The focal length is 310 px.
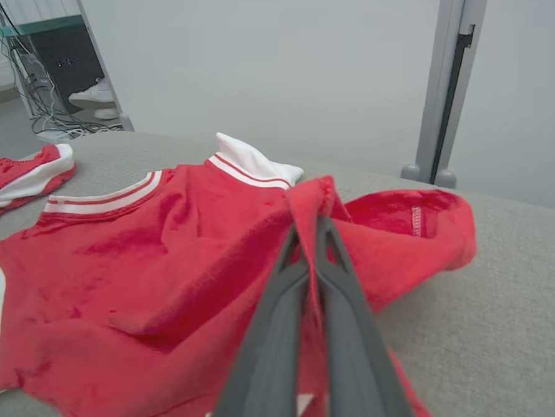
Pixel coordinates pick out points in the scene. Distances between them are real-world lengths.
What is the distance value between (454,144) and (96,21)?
1002 millimetres

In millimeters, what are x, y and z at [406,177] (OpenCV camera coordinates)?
(267, -66, 607)

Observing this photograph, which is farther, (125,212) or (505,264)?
(125,212)

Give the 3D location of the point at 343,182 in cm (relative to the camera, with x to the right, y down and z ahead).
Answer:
(7.9, -3.2, 35.7)

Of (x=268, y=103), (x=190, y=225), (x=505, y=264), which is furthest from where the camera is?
(x=268, y=103)

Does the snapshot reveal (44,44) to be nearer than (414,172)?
No

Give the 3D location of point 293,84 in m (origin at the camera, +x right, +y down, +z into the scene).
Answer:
(0.036, -0.265, 0.654)

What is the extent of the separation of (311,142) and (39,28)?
1.693 m

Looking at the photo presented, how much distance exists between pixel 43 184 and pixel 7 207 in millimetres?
42

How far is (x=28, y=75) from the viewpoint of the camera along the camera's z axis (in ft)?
5.900

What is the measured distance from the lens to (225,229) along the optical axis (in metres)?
0.279

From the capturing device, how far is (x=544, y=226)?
0.254 m

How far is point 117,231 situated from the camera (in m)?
0.272

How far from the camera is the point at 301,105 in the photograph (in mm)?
670

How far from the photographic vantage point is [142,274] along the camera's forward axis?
0.249 m

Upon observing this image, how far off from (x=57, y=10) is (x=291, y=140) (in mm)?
2947

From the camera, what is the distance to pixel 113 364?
188mm

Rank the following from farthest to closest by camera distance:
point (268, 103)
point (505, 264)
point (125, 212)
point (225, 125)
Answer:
1. point (225, 125)
2. point (268, 103)
3. point (125, 212)
4. point (505, 264)

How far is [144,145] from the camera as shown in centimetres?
52.1

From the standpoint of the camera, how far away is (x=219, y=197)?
32.8cm

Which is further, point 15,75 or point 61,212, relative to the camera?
point 15,75

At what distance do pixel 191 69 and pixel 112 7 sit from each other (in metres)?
0.284

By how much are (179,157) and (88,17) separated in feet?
2.515
